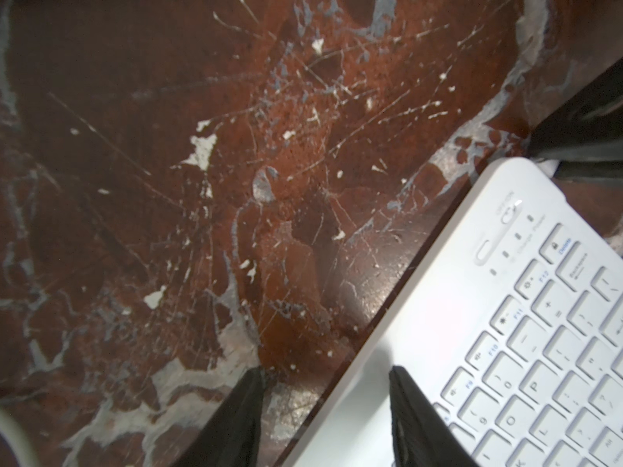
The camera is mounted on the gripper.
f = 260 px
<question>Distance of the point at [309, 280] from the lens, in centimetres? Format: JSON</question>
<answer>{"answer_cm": 9.7}</answer>
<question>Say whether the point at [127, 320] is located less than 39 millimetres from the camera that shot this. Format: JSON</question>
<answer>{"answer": false}</answer>
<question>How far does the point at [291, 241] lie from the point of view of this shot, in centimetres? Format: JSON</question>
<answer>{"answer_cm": 9.5}</answer>
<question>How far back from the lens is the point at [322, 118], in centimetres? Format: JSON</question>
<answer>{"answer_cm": 9.2}</answer>
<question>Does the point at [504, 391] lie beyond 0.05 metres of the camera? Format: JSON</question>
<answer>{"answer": true}</answer>
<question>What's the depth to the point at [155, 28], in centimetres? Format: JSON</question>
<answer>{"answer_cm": 8.4}</answer>
